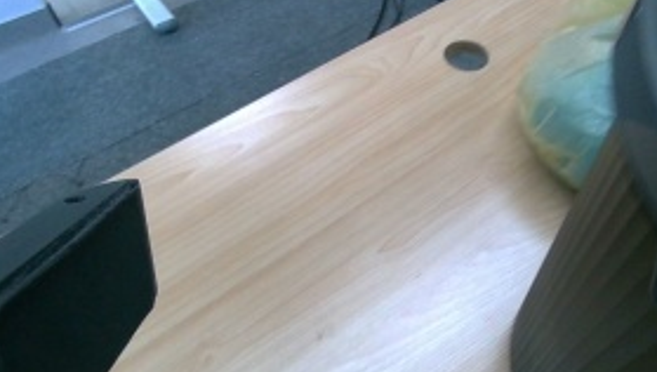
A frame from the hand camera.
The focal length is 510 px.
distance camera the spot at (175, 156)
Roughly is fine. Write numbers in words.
Four hundred ninety millimetres
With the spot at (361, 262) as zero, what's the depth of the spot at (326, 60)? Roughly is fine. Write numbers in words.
One thousand forty-eight millimetres
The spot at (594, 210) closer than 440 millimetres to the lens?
Yes
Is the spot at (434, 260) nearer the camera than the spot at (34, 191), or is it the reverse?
The spot at (434, 260)
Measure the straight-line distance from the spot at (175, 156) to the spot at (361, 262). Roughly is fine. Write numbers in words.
Two hundred six millimetres
